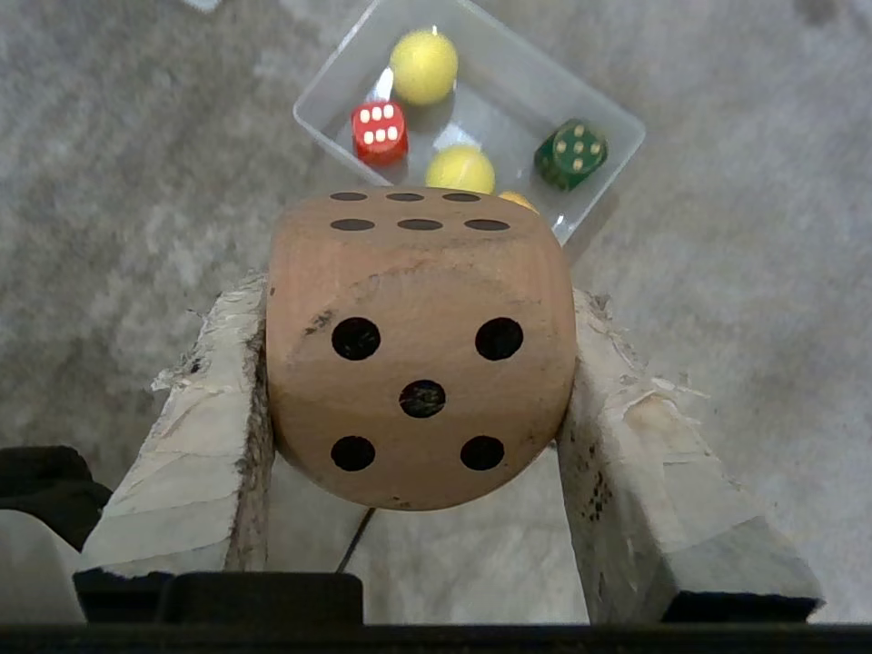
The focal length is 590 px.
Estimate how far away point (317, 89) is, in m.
0.55
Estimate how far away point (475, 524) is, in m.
0.58
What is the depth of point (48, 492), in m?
0.38
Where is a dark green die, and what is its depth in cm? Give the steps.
Pixel: (573, 151)
Opposite edges: (551, 136), (589, 174)
Size in pixels = √((589 - 551)² + (174 - 136)²) = 54 px
Actual size ≈ 5.0 cm
Distance = focal length · actual size / size in pixels = 590 · 5.0 / 54 = 54.6 cm
